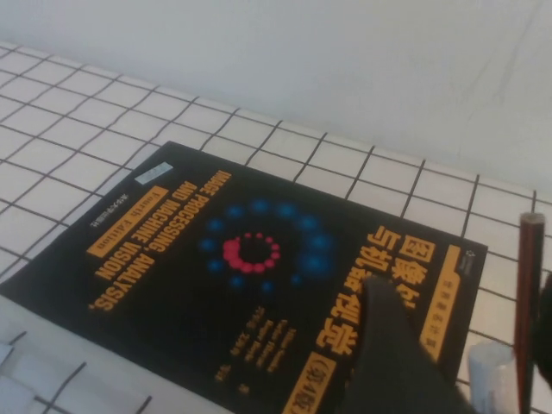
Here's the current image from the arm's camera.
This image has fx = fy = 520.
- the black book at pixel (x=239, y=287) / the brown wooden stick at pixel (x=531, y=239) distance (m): 0.199
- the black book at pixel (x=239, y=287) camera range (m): 0.325
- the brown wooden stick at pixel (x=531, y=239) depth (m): 0.155
